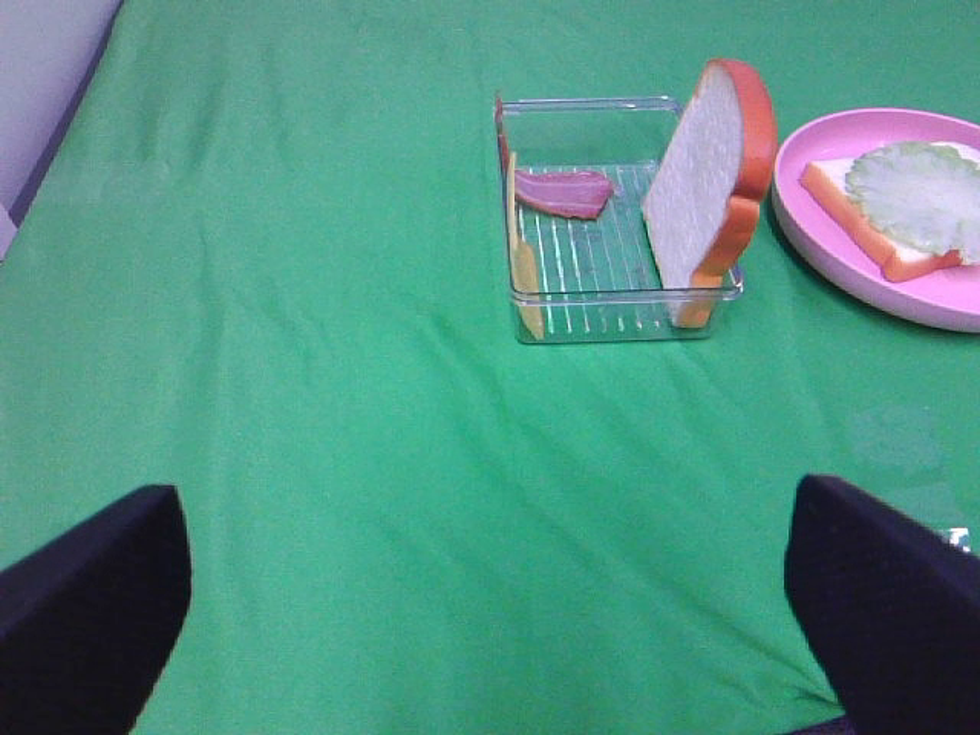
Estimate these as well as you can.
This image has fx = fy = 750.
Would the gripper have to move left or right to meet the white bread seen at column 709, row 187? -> Right
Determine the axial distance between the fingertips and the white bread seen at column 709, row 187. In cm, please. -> 31.8 cm
